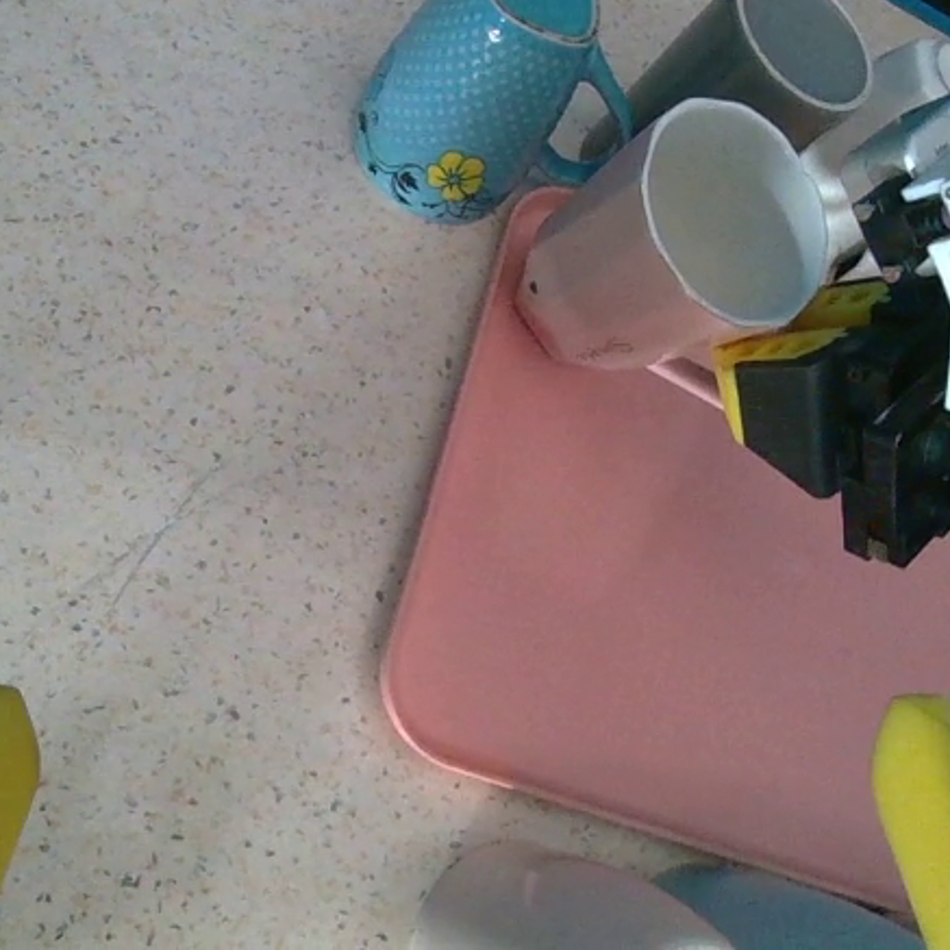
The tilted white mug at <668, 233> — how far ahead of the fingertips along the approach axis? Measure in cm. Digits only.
22.8
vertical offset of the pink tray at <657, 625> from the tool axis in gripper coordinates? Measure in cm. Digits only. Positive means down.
16.7
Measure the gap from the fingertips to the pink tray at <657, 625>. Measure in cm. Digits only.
28.9
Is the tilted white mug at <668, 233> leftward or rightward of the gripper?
right
